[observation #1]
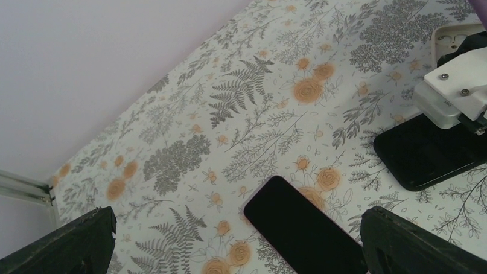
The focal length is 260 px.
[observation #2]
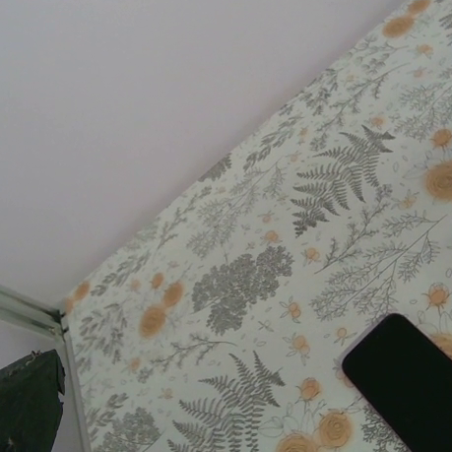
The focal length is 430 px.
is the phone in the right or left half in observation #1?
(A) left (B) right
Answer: (B)
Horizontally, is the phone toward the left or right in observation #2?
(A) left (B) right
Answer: (B)
